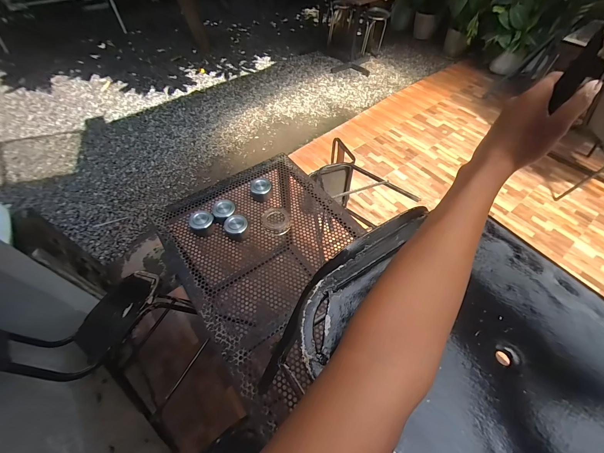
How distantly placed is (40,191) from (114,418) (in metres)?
1.555

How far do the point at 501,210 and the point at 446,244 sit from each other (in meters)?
2.148

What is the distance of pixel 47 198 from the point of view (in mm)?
1748

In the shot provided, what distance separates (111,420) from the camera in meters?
1.164

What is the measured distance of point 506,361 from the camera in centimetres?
26.8

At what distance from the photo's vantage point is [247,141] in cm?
245.4

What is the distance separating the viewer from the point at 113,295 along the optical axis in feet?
3.631

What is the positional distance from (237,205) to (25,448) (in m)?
0.914

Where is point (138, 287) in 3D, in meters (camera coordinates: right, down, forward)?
(-0.686, 0.258, 1.133)

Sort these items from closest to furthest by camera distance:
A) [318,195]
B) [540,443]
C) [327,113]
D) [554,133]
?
[540,443]
[554,133]
[318,195]
[327,113]

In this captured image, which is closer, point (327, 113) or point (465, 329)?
point (465, 329)

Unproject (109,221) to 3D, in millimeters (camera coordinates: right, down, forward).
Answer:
(-1259, -34, 1766)

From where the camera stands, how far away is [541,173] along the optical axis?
2155mm

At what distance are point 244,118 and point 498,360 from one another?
2.780 meters

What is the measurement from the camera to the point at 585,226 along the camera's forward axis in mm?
1863

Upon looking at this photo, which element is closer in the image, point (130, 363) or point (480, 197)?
point (480, 197)

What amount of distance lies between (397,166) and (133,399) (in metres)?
2.241

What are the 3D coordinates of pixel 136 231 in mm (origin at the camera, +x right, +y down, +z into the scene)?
(-1101, 32, 1794)

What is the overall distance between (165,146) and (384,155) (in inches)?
74.52

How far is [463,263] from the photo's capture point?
25.3cm

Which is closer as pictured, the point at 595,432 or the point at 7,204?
the point at 595,432

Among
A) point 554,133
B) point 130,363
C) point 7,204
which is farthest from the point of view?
point 7,204

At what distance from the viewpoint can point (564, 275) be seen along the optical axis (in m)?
0.319
